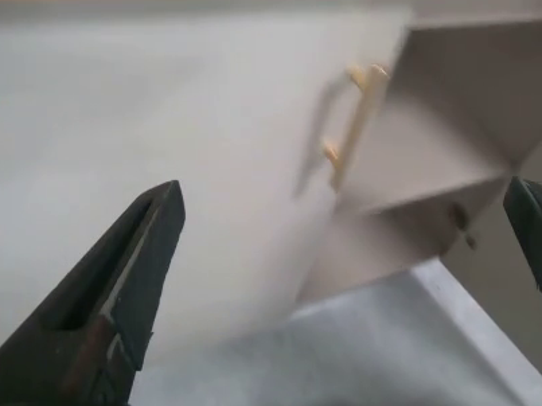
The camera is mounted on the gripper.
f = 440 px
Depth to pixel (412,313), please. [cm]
That's 98.3 cm.
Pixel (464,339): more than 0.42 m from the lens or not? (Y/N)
Y
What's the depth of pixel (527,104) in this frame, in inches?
Maybe 27.1 in.
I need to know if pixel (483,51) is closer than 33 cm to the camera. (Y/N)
N
